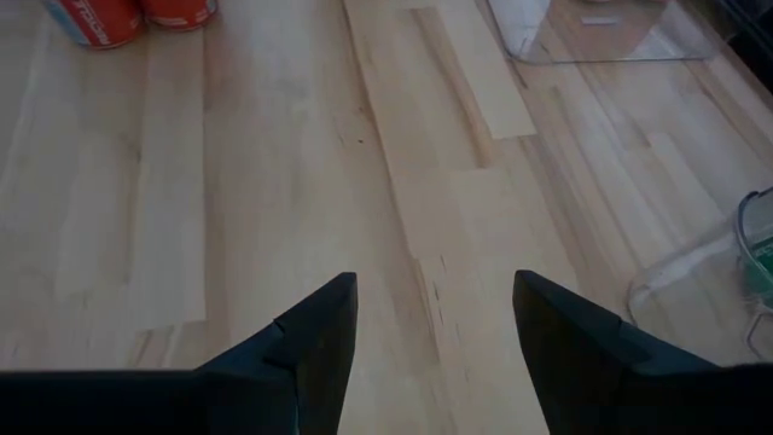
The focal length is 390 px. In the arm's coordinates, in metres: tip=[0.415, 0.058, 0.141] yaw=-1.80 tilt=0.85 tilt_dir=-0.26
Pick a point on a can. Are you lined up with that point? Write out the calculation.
Can: at (100, 23)
Going straight down, the gripper lands at: (399, 364)
Error right in the image ≈ -0.250 m
Error up in the image ≈ 0.262 m
Image right, in the arm's axes = (cos(yaw), sin(yaw)) = (cos(-1.80), sin(-1.80)) = (-0.227, -0.974)
Image up, in the arm's axes = (-sin(yaw), cos(yaw)) = (0.974, -0.227)
Move = error right * image right + error up * image up = -0.250 * (-0.227, -0.974) + 0.262 * (0.974, -0.227) = (0.312, 0.184) m
Goal = tip + move = (0.415, 0.058) + (0.312, 0.184) = (0.727, 0.242) m
Distance to move = sqrt(0.312^2 + 0.184^2) = 0.362 m
Lined up (within 0.02 m)? 0.362 >= 0.02, so no
